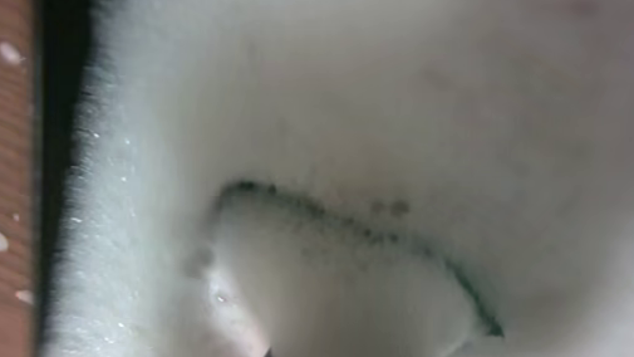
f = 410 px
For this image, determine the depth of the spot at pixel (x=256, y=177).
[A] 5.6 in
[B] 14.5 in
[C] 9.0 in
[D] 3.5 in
D
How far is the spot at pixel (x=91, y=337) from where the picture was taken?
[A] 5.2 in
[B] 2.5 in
A
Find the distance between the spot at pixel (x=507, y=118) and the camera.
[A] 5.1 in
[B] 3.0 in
B
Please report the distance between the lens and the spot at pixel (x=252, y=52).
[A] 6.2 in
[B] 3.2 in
B
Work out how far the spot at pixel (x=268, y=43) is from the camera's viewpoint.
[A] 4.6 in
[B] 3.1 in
B
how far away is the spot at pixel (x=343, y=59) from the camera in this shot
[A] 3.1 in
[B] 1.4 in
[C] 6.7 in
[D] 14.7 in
A
